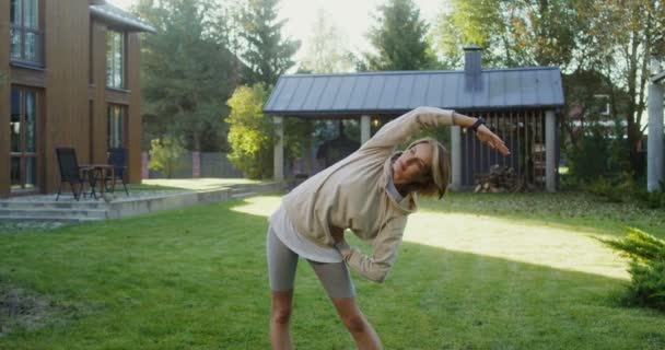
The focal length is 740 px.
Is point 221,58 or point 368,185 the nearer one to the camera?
point 368,185

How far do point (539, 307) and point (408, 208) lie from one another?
2893mm

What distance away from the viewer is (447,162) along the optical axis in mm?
3178

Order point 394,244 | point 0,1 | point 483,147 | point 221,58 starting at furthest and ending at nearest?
point 221,58
point 483,147
point 0,1
point 394,244

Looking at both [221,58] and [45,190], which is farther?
[221,58]

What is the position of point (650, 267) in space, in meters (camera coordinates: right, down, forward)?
(2.46, 0.71, 5.75)

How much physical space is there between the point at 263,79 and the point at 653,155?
2578 centimetres

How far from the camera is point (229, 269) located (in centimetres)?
753

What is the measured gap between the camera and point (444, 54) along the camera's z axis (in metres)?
36.4

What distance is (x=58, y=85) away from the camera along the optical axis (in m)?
17.0

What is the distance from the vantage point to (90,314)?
547cm

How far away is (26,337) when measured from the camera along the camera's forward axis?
484 cm

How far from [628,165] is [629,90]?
4.33 meters

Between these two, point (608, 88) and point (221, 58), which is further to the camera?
point (221, 58)

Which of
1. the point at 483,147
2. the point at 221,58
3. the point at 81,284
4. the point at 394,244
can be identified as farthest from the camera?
the point at 221,58

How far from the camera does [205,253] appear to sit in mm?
8680

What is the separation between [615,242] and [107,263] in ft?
16.1

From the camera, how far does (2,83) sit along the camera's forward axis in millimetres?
6949

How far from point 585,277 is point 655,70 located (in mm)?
10913

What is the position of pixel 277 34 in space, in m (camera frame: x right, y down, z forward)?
(-2.94, -7.47, 39.53)

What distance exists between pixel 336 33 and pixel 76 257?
141ft

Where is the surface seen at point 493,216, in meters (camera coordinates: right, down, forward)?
(2.96, 0.75, 13.66)

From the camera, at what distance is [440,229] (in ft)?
37.8
